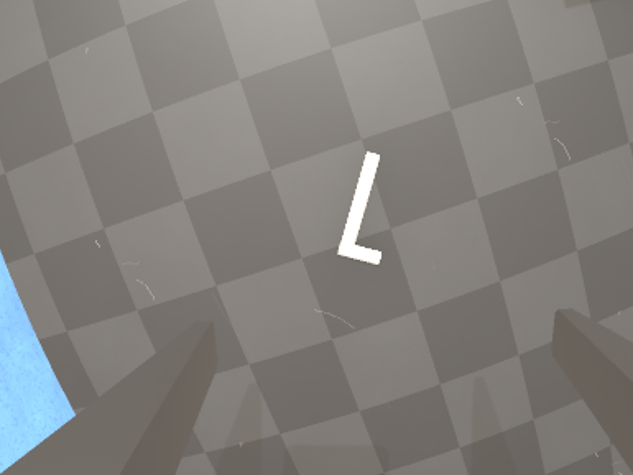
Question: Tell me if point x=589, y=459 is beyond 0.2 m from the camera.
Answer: Yep.

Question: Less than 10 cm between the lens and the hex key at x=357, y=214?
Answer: Nope.

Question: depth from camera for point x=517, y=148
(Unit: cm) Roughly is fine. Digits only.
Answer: 23

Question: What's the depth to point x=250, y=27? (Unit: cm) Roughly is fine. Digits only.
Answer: 22

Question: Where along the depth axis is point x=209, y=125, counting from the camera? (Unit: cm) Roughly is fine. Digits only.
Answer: 23

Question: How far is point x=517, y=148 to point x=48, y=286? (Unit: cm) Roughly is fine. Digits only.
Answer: 23

